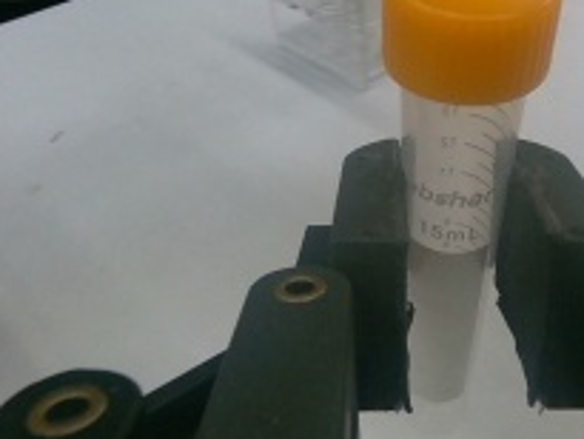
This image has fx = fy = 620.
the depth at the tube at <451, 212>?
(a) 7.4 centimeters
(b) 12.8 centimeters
a
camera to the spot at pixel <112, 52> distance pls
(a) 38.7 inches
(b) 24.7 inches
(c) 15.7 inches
c
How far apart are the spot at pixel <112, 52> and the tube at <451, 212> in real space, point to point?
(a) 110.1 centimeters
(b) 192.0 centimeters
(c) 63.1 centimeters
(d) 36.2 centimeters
d
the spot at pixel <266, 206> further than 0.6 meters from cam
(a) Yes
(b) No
b
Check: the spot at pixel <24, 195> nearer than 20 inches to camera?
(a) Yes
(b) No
a
